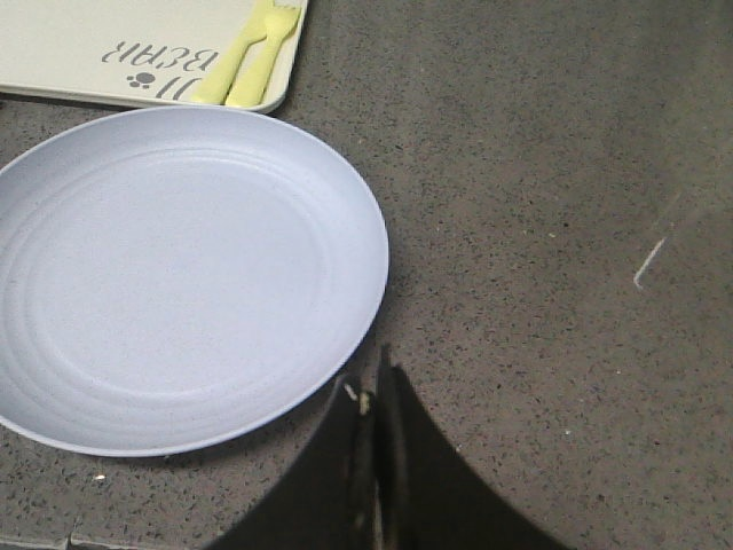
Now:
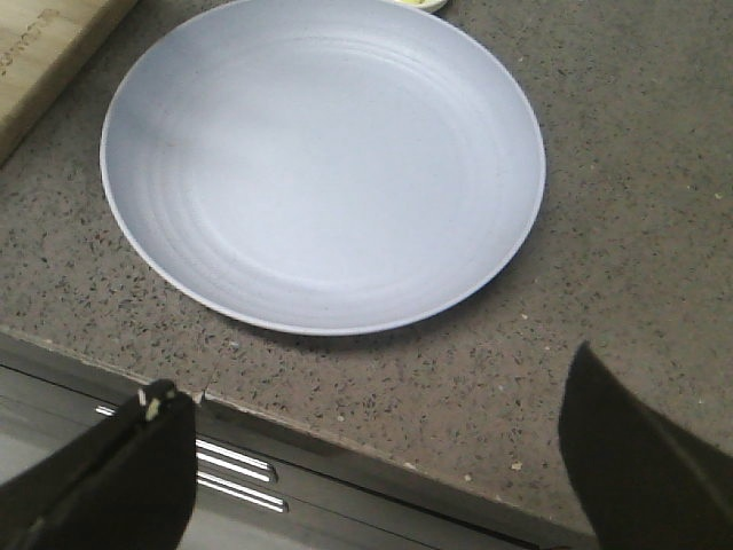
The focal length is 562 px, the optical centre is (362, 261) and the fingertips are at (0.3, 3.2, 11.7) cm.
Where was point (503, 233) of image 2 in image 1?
[359, 307]
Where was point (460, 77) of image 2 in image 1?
[302, 167]
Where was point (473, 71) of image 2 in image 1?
[312, 161]
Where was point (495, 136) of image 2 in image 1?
[342, 217]
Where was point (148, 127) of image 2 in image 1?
out of view
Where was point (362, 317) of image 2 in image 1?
[231, 421]
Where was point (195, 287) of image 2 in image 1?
[43, 427]
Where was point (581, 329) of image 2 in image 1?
[449, 384]
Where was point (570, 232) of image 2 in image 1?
[427, 292]
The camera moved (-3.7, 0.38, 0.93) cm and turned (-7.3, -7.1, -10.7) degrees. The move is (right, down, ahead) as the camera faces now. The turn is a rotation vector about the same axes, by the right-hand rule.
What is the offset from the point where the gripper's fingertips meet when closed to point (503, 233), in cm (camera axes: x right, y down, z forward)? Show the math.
In image 1: (359, 307)
Lens distortion: small
With the camera's turn undone = (359, 307) rotated by (7.3, 7.1, 10.7) degrees = (427, 241)
Disparity in x = 427 - 503 = -76 px
Pixels from centre = 427 - 362 = 65 px
Depth = (focal length × move right - pixels from centre × move ahead) / disparity = (562 × (-3.7) - 65 × 0.93) / (-76) = (-2079.4 - 60.45) / (-76) = -2139.85 / (-76) = 28.2 cm
Right of the camera = (x - centre x) × depth / focal length = (503 - 362) × 28.2 / 562 = 7.1 cm
Down from the camera = (y - centre y) × depth / focal length = (233 - 261) × 28.2 / 562 = -1.4 cm
Offset = (right, down, depth) - fingertips = (7.1, -1.4, 28.2) - (0.3, 3.2, 11.7) = (6.8, -4.6, 16.5) cm
Between the fingers? no
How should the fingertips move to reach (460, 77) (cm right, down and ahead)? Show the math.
In image 1: (302, 167)
Lens distortion: small
With the camera's turn undone = (302, 167) rotated by (7.3, 7.1, 10.7) degrees = (397, 89)
Disparity in x = 397 - 460 = -63 px
Pixels from centre = 397 - 362 = 35 px
Depth = (focal length × move right - pixels from centre × move ahead) / disparity = (562 × (-3.7) - 35 × 0.93) / (-63) = (-2079.4 - 32.55) / (-63) = -2111.95 / (-63) = 33.5 cm
Right of the camera = (x - centre x) × depth / focal length = (460 - 362) × 33.5 / 562 = 5.8 cm
Down from the camera = (y - centre y) × depth / focal length = (77 - 261) × 33.5 / 562 = -11.0 cm
Offset = (right, down, depth) - fingertips = (5.8, -11.0, 33.5) - (0.3, 3.2, 11.7) = (5.5, -14.2, 21.8) cm
Between the fingers? no
